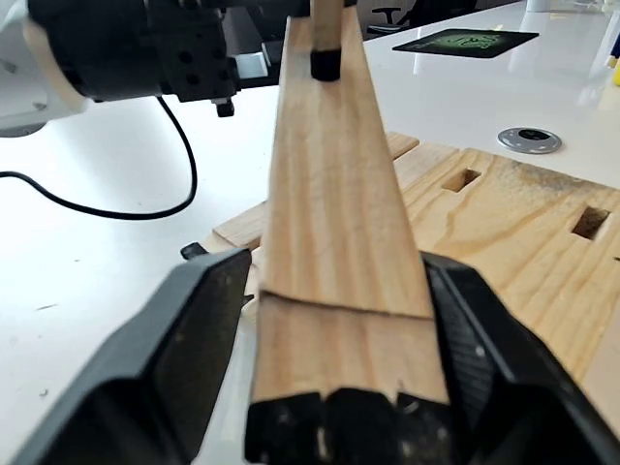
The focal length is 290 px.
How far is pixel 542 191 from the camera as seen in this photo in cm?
20.3

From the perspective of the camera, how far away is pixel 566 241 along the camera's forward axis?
16.8 centimetres

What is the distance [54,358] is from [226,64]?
20.0 centimetres

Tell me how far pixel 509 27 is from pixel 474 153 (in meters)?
0.792

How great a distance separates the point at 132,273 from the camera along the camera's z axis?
0.220 metres

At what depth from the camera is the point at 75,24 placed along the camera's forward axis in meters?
0.150

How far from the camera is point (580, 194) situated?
0.645 ft

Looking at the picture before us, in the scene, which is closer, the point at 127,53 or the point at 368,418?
the point at 368,418

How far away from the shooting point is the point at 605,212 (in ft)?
0.600

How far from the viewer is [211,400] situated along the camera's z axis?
0.073 meters

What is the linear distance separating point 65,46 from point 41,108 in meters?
0.039

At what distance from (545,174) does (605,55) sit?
0.568 meters

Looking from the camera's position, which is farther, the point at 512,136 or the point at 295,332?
the point at 512,136

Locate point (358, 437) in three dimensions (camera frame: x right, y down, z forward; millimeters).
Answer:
(8, 35, 53)

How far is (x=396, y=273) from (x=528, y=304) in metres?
0.107

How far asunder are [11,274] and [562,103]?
0.618 meters

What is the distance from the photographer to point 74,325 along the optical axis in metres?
0.189

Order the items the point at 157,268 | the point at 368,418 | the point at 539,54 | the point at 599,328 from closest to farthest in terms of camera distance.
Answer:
the point at 368,418 → the point at 599,328 → the point at 157,268 → the point at 539,54

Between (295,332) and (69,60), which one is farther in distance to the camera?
(69,60)

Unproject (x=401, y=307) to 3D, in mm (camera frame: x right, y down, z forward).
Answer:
(21, 15, 70)

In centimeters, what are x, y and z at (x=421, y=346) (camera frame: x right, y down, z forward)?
(2.4, 2.2, 6.5)

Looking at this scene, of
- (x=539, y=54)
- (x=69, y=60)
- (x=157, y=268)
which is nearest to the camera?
(x=69, y=60)

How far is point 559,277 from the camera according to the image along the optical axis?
0.151 m
